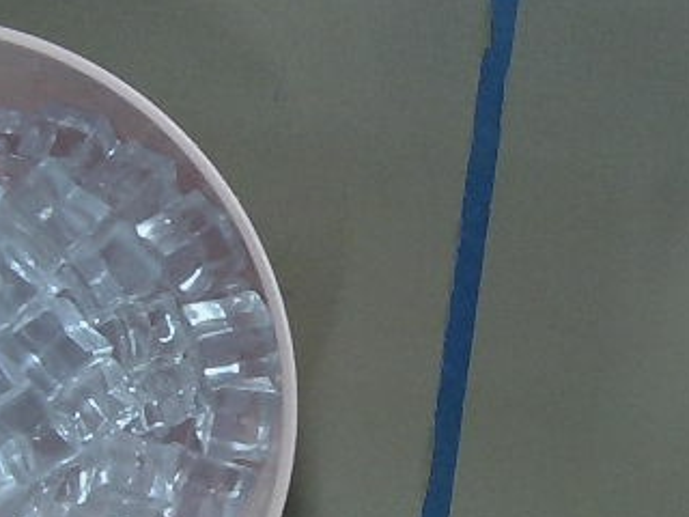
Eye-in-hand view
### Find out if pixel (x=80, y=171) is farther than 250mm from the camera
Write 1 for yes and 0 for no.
1

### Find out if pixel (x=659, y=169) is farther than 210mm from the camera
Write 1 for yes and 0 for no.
1

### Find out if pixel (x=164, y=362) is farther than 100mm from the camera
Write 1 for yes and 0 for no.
1

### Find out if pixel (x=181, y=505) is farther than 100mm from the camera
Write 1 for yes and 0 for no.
1

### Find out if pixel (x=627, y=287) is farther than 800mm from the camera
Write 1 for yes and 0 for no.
0

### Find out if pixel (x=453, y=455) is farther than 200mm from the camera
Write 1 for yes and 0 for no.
1

